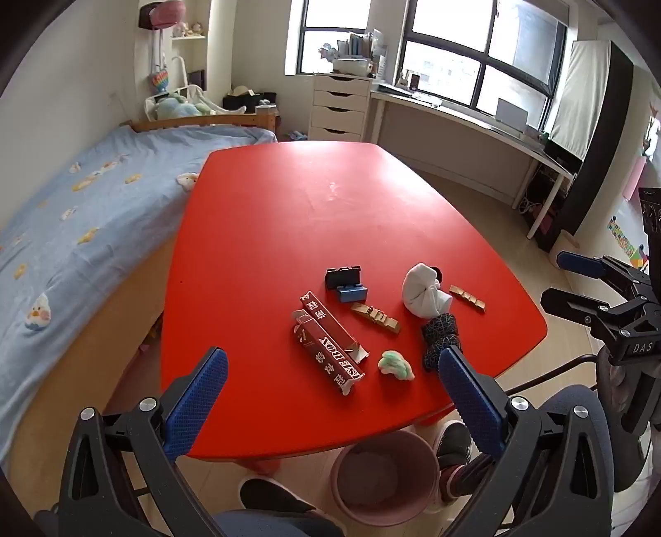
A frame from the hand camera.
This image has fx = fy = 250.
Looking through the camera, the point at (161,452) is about 0.045 metres away.
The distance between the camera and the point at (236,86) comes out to 1.677 metres.
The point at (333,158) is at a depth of 0.601 metres.
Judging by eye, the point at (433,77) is 1.472 metres from the camera.
